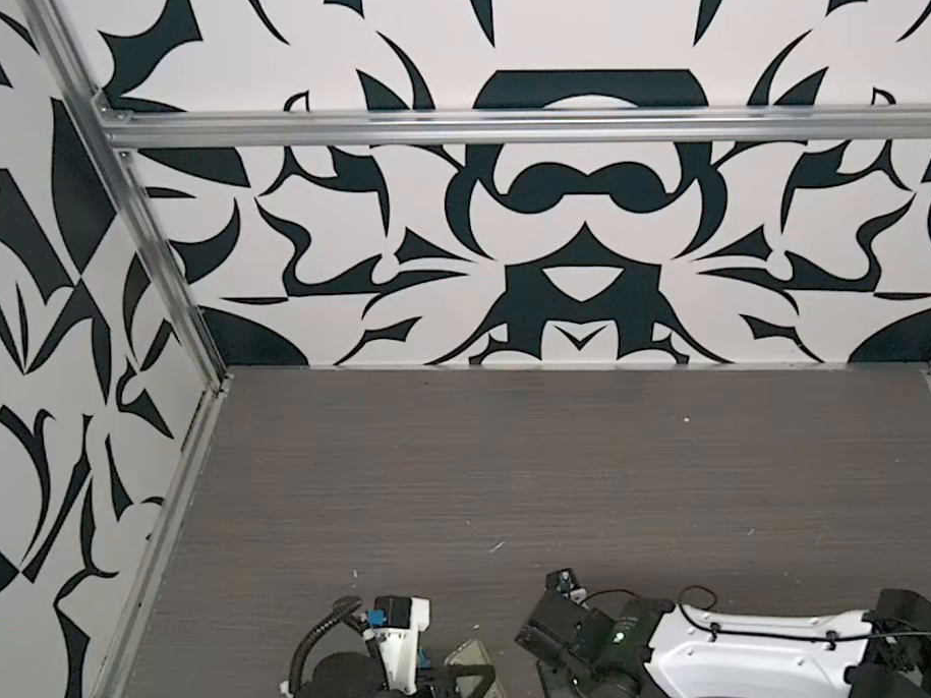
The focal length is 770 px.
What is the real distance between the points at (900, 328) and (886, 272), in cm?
11.6
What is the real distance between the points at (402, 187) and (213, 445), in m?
0.490
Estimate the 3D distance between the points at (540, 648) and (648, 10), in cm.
69.9
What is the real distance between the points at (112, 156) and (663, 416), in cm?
81.3
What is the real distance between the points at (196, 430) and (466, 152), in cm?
61.1
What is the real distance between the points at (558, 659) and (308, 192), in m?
0.712
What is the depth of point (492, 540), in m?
1.029
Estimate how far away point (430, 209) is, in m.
1.056
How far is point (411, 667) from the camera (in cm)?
72.7
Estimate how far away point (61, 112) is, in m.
0.902
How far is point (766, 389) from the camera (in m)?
1.234
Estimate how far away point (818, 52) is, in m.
0.900
